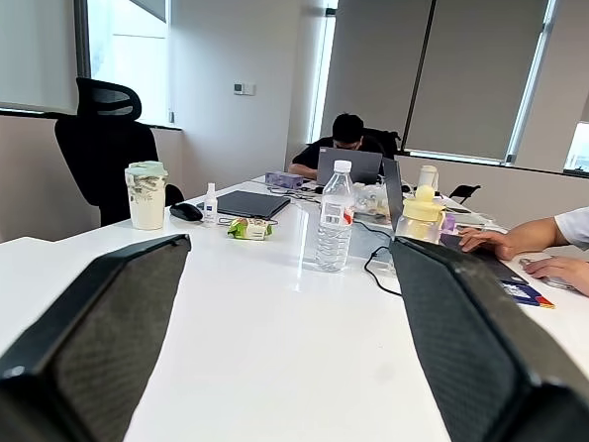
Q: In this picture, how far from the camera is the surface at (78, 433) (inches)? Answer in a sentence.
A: The z-distance from the camera to the surface at (78, 433) is 2.0 in.
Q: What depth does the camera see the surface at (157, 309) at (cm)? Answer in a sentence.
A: The surface at (157, 309) has a depth from the camera of 7.9 cm.
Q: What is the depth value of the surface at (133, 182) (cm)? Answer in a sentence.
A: From the lens, the surface at (133, 182) is about 67.9 cm away.
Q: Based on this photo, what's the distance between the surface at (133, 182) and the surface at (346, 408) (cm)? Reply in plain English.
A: Straight-line distance, the surface at (133, 182) to the surface at (346, 408): 62.6 cm.
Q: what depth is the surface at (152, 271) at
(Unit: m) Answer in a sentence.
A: The distance from the camera to the surface at (152, 271) is 0.077 m.
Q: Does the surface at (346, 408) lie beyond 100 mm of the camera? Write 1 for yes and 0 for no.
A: 1
